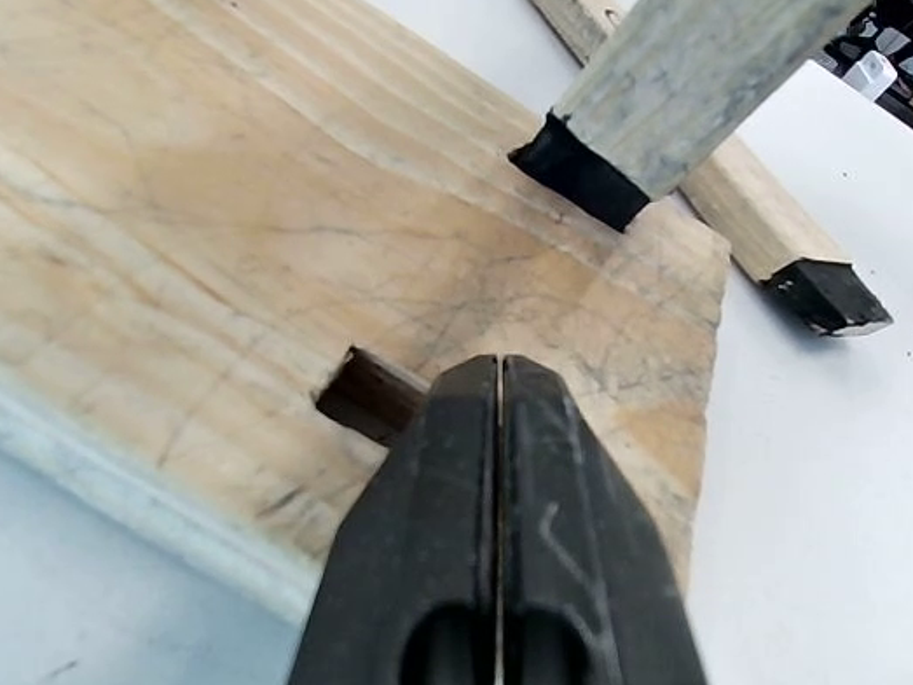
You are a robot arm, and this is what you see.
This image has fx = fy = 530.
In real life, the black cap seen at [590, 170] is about 0.036 metres long.
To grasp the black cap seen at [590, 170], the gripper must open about 0.015 metres.
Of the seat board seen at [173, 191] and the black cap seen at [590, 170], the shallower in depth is the seat board.
